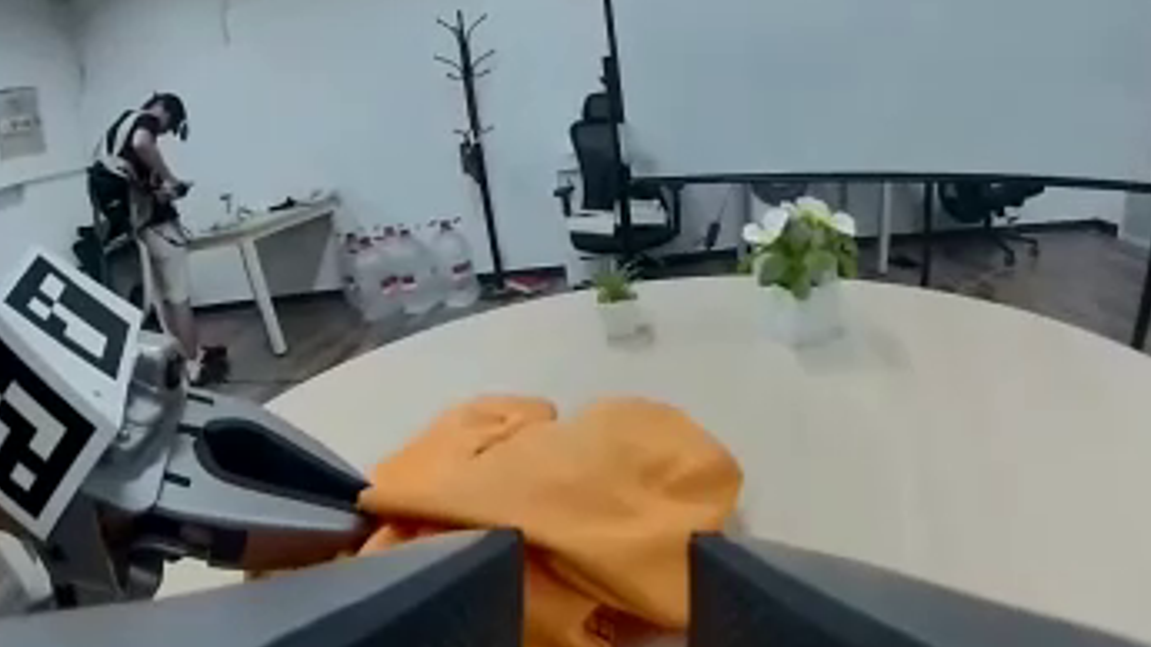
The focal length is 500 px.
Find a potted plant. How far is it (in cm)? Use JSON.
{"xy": [802, 251], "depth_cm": 46.4}
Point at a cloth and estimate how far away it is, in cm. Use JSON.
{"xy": [608, 491], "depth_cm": 20.6}
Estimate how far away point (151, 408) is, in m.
0.169
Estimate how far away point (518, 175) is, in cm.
303.9
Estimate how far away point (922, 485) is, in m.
0.303
